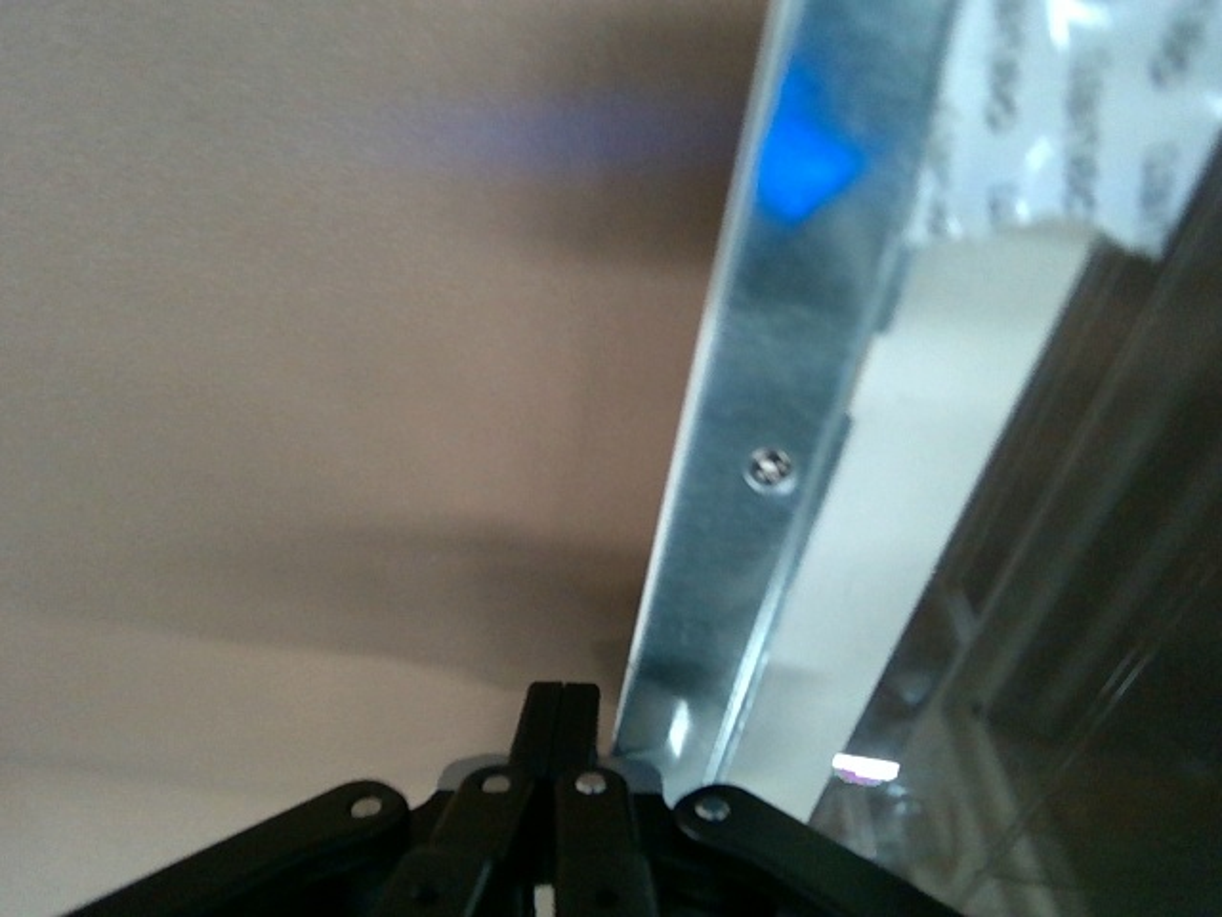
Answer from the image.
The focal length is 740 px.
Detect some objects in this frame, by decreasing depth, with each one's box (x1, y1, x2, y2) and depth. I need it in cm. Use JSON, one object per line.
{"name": "clear plastic packaging", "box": [911, 0, 1222, 256], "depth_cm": 8.9}
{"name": "metal bar", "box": [617, 0, 955, 795], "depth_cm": 8.6}

